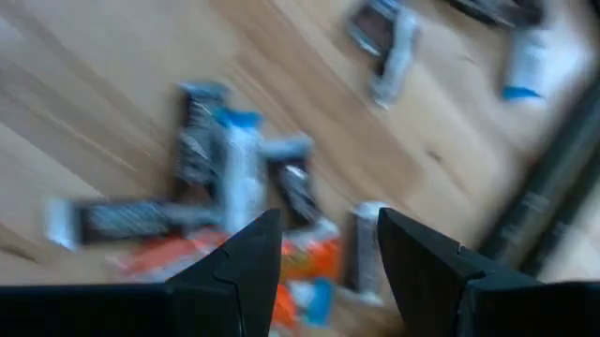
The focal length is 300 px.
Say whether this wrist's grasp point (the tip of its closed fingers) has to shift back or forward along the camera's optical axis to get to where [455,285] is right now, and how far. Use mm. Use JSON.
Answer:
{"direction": "back", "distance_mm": 48}

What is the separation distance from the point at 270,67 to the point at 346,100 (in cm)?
6.1

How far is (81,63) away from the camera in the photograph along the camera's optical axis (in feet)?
0.58

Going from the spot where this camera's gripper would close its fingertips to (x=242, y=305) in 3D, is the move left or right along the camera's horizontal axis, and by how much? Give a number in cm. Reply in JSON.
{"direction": "left", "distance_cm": 2.3}

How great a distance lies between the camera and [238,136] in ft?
0.62

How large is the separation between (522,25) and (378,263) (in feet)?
0.78

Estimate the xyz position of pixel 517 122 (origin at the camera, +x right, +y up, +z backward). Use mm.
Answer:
(201, 44, -287)

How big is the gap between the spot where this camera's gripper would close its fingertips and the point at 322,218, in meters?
0.11

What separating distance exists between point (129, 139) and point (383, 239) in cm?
16.5

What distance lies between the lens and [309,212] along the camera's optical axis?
21.2cm

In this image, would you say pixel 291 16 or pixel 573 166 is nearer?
pixel 291 16

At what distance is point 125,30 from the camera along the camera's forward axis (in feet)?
0.59

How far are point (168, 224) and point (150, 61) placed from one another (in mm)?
101

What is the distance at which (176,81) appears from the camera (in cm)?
19.2

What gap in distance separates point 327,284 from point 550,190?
0.23m

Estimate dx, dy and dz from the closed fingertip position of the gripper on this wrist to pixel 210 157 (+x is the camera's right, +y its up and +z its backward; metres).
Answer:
(-0.070, 0.025, -0.081)

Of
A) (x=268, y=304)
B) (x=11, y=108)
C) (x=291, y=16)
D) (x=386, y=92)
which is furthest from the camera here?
(x=386, y=92)

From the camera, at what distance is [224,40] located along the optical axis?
200 mm

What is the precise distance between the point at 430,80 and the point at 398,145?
0.06m

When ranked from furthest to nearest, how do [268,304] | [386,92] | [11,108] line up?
[386,92], [11,108], [268,304]

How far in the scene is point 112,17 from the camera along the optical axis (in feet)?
0.59

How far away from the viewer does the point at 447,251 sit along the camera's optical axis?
72 mm

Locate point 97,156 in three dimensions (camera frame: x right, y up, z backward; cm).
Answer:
(-12.5, 0.7, -18.2)

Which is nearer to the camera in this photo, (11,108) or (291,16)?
(11,108)

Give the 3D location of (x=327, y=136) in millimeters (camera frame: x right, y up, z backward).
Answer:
(16, 24, -228)

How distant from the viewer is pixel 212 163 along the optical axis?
191 millimetres

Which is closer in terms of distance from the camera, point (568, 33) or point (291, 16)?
point (291, 16)
